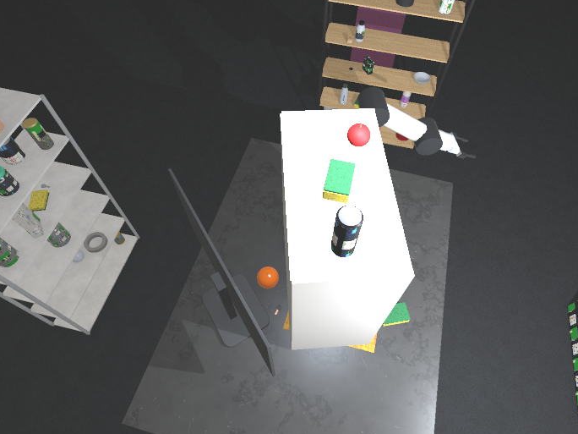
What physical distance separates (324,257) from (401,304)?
2.117 feet

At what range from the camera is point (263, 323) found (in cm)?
136.9

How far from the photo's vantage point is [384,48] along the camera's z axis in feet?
7.312

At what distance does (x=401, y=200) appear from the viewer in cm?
163.3

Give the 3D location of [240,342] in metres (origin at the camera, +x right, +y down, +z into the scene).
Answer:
(-0.159, 0.414, 1.342)

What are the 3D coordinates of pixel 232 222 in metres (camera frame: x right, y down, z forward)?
(-0.219, 0.023, 1.584)

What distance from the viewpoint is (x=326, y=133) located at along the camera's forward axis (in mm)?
1044

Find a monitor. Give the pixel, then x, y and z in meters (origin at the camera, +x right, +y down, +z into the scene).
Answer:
(212,303), at (-0.263, 0.299, 1.408)

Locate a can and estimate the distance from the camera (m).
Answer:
(346, 230), 0.754 m

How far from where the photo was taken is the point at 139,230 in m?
2.478

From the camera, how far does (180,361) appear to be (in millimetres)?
1320

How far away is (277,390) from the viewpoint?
1271 millimetres

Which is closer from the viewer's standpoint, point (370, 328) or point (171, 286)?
point (370, 328)

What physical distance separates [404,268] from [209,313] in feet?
2.565

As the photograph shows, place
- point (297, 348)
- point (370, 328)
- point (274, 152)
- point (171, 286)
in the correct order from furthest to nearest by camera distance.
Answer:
point (171, 286), point (274, 152), point (297, 348), point (370, 328)

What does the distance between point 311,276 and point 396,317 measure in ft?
2.123

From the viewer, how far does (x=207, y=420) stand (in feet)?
4.040

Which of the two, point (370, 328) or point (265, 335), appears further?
point (265, 335)

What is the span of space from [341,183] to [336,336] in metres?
0.538

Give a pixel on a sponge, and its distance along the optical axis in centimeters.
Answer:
(397, 315), 135.9 centimeters
